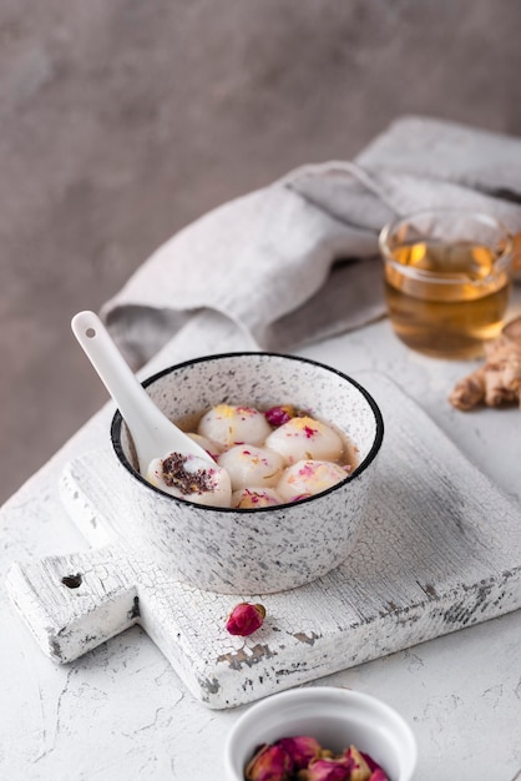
- the small white bowl @ (324, 726) major axis length: 0.070m
- width of the glass cup of tea in scene: 0.072m
- measured depth of the white rice ball @ (233, 426): 0.824m
- distance between the glass cup of tea @ (446, 280) and the white rice ball @ (233, 426): 0.189m
- length of the white rice ball @ (233, 426): 0.034m
- the white ceramic bowl @ (253, 530) - width: 0.118m
